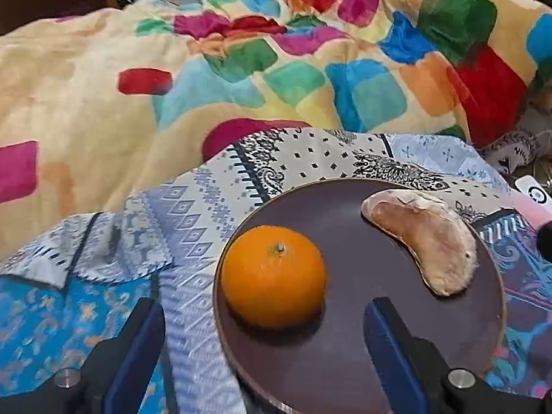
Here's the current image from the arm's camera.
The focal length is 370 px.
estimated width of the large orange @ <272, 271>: 6.1 centimeters
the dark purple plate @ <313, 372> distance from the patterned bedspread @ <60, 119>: 44.5 centimeters
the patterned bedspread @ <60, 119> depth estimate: 44.2 centimeters
